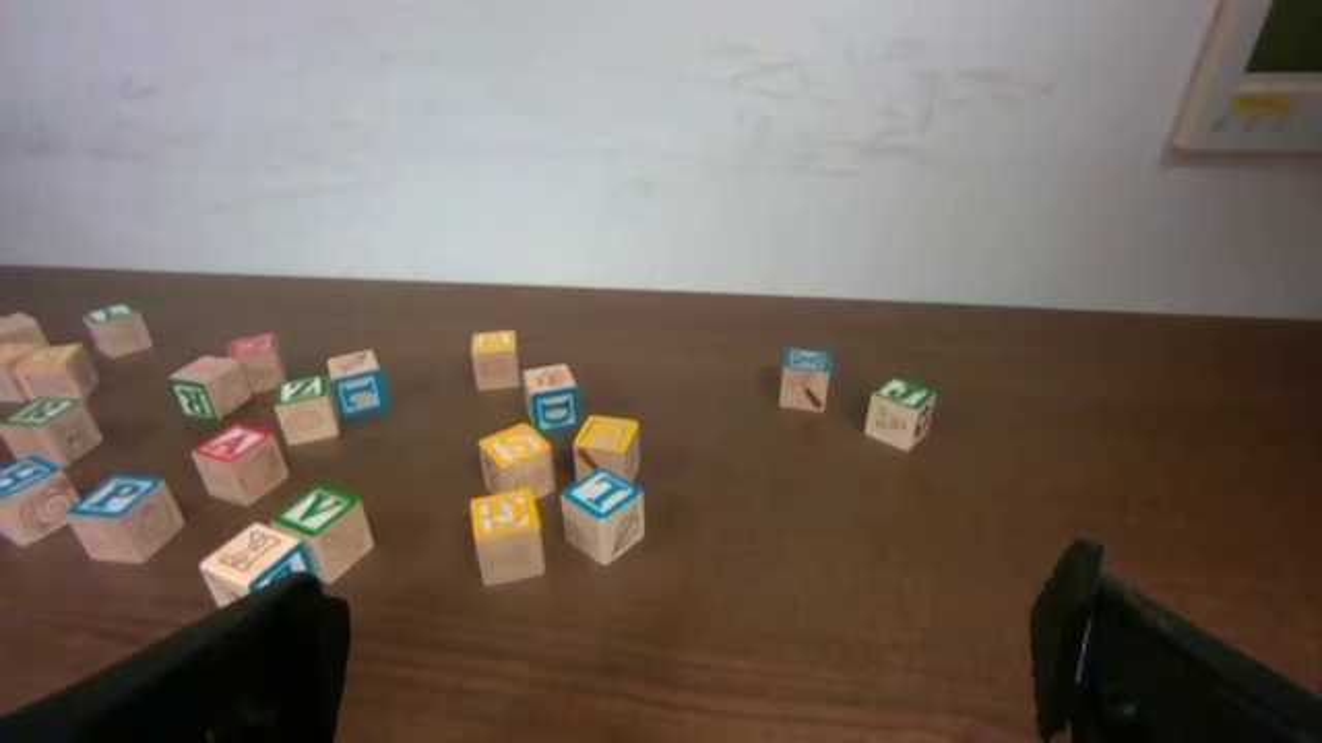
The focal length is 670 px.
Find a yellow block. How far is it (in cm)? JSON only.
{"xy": [507, 508], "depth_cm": 32.4}
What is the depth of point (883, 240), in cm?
58.8
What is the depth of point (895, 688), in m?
0.274
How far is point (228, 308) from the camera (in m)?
0.605
